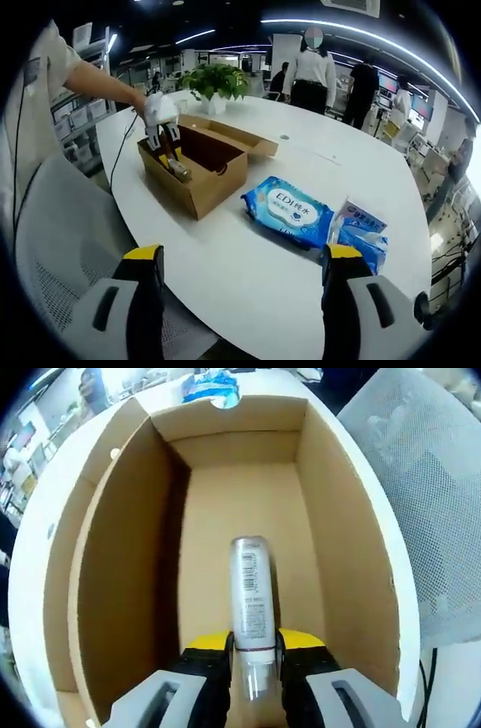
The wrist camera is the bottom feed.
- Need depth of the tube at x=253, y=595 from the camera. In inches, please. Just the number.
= 4.3
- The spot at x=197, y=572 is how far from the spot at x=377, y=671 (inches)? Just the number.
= 6.0
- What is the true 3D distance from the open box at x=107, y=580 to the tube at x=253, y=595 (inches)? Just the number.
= 3.7
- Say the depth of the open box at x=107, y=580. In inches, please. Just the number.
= 3.4
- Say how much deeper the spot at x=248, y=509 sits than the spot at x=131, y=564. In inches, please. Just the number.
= 2.4
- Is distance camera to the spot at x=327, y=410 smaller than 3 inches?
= nope
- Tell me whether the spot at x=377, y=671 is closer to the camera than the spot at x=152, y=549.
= yep
